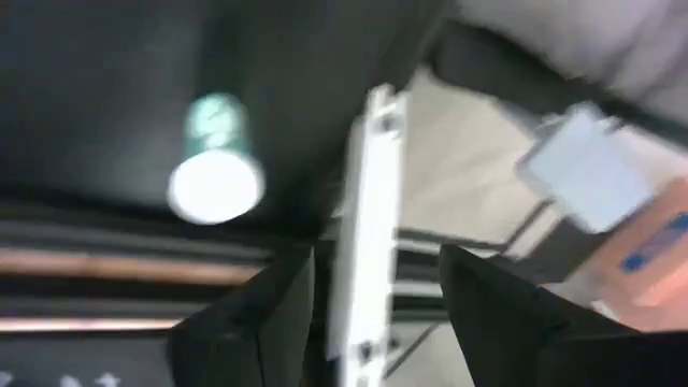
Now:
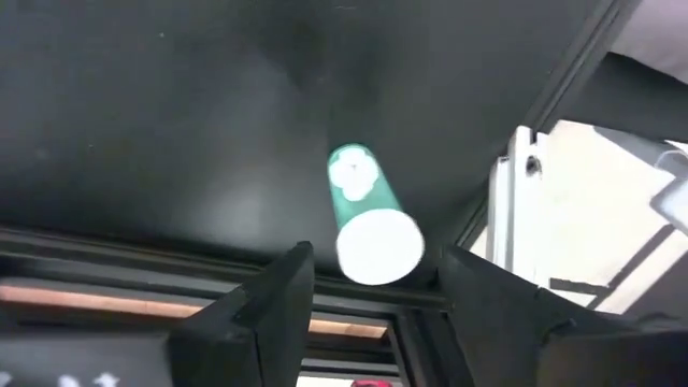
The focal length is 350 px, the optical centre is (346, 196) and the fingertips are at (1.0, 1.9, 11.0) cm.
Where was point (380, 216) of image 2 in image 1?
[214, 157]
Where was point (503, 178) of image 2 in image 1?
[359, 137]
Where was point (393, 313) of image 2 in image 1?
[270, 257]
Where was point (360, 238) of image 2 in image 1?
[197, 176]
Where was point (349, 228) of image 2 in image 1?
[187, 165]
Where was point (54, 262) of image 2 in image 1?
out of view
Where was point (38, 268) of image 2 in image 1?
out of view
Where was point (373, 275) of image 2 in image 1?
[213, 212]
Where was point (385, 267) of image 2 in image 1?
[223, 204]
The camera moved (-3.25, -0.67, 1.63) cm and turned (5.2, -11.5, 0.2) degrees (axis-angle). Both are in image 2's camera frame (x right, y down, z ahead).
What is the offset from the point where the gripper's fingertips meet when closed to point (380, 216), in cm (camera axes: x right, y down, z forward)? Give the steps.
Same point in image 1: (214, 157)
Lens distortion: small
Corrected for the turn = (214, 157) rotated by (-5.2, 11.5, -0.2) degrees = (290, 191)
Disparity in x = 290 − 380 = -90 px
Pixels from centre = 290 − 346 = -56 px
Depth = (focal length × move right − pixels from centre × move ahead) / disparity = (350 × (-3.25) − (-56) × 1.63) / (-90) = (-1137.5 − (-91.28)) / (-90) = -1046.22 / (-90) = 11.6 cm
Right of the camera = (x − centre x) × depth / focal length = (380 − 346) × 11.6 / 350 = 1.1 cm
Down from the camera = (y − centre y) × depth / focal length = (216 − 196) × 11.6 / 350 = 0.7 cm
From the fingertips = (right, down, depth) − fingertips = (1.1, 0.7, 11.6) − (1.0, 1.9, 11.0) = (0.1, -1.2, 0.6) cm
Between the fingers? maybe
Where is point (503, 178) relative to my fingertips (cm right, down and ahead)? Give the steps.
Same point in image 1: (359, 137)
Lens distortion: small
Corrected for the turn = (359, 137) rotated by (-5.2, 11.5, -0.2) degrees = (430, 168)
Disparity in x = 430 − 503 = -73 px
Pixels from centre = 430 − 346 = 84 px
Depth = (focal length × move right − pixels from centre × move ahead) / disparity = (350 × (-3.25) − 84 × 1.63) / (-73) = (-1137.5 − 136.92) / (-73) = -1274.42 / (-73) = 17.5 cm
Right of the camera = (x − centre x) × depth / focal length = (503 − 346) × 17.5 / 350 = 7.8 cm
Down from the camera = (y − centre y) × depth / focal length = (178 − 196) × 17.5 / 350 = -0.9 cm
From the fingertips = (right, down, depth) − fingertips = (7.8, -0.9, 17.5) − (1.0, 1.9, 11.0) = (6.8, -2.8, 6.5) cm
Between the fingers? no
